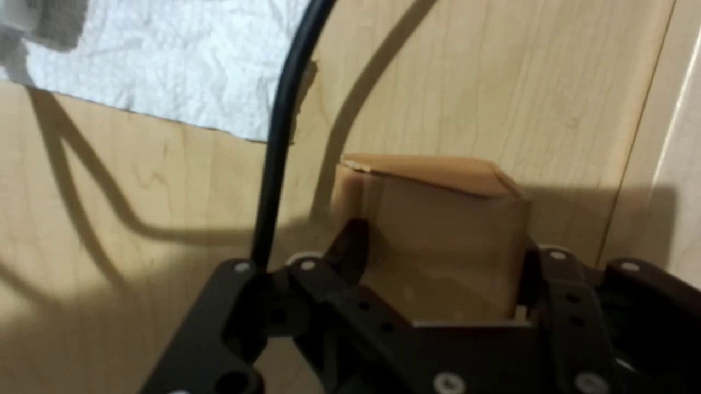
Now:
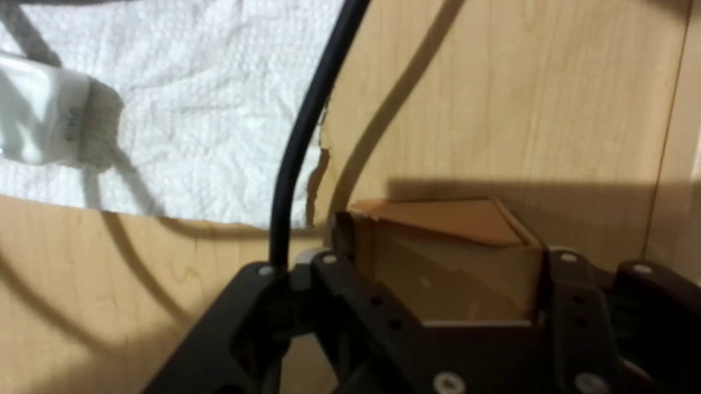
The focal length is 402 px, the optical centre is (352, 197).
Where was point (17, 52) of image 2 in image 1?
out of view
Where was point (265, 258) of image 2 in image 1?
[239, 172]
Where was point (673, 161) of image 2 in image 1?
[651, 120]
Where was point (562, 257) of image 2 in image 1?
on the gripper
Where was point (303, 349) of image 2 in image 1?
hidden
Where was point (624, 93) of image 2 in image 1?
[613, 45]
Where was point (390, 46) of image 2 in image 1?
out of view
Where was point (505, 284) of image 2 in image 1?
moved
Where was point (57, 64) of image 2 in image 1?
out of view
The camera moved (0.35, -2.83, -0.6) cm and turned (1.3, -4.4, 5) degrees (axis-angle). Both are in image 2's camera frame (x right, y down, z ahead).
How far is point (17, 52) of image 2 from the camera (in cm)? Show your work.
Same point in image 1: out of view, so can't triangulate
Estimated depth: about 13.5 cm
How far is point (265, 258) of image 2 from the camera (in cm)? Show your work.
Same point in image 1: (239, 172)
Lens distortion: small
Without the rotation = (239, 172) rotated by (-1.3, 4.4, -5) degrees = (270, 190)
Parallax in y = 190 - 258 = -68 px
Pixels from centre = 190 - 197 = -7 px
Depth = (focal length * move down - pixels from centre * move ahead) / parallax = (402 * (-2.83) - (-7) * (-0.6)) / (-68) = (-1137.66 - 4.2) / (-68) = -1141.86 / (-68) = 16.8 cm
